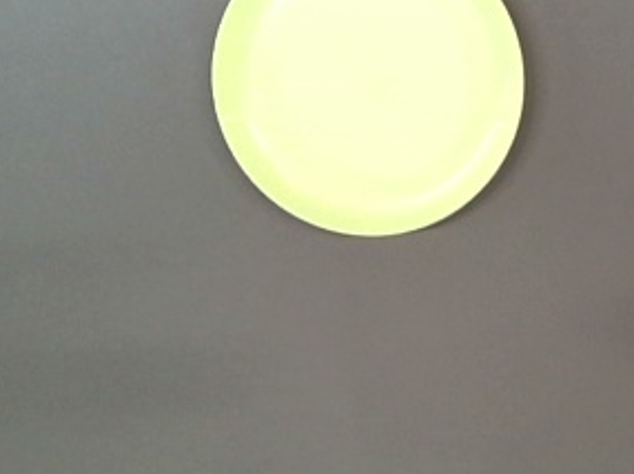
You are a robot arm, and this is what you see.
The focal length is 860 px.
What's the depth of point (x=502, y=180) in this frame?
Roughly 20.5 inches.

From where this photo was taken, how far away is point (x=65, y=182)?
Roughly 23.1 inches.

depth from camera for point (x=138, y=342)
Roughly 23.7 inches.

Straight-line distance, point (x=502, y=180) to point (x=269, y=105)?
Roughly 5.9 inches.

